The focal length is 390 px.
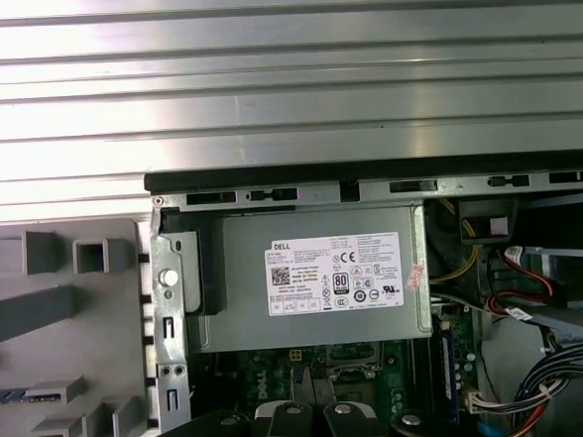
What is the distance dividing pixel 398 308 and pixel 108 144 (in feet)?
1.03

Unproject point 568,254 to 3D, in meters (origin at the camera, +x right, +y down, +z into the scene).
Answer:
(0.189, 0.024, 0.265)

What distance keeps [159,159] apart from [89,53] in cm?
12.7

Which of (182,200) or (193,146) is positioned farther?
(193,146)

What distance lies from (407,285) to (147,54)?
334 millimetres

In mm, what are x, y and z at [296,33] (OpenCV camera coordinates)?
(5, -185, 395)

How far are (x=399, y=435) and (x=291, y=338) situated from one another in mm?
129

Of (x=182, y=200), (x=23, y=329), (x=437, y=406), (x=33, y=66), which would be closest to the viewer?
(x=182, y=200)

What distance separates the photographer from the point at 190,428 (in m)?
0.10

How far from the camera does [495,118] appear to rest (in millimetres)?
396

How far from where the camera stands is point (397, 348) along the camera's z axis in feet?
1.19

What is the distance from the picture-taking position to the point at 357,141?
1.281 ft

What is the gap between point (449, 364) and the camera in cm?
33.7

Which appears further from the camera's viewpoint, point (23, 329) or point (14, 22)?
point (14, 22)

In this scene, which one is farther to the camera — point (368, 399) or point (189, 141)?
point (189, 141)

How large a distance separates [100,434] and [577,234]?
15.93 inches

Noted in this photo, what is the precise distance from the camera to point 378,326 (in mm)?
223

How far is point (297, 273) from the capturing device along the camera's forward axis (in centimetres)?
22.3

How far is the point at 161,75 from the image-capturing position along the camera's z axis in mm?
388

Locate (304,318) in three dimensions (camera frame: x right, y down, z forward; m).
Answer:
(0.008, 0.057, 0.222)

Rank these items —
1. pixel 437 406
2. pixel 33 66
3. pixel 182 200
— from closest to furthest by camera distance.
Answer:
pixel 182 200, pixel 437 406, pixel 33 66

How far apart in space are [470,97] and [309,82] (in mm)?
163

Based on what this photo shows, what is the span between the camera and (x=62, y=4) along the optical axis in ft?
1.28
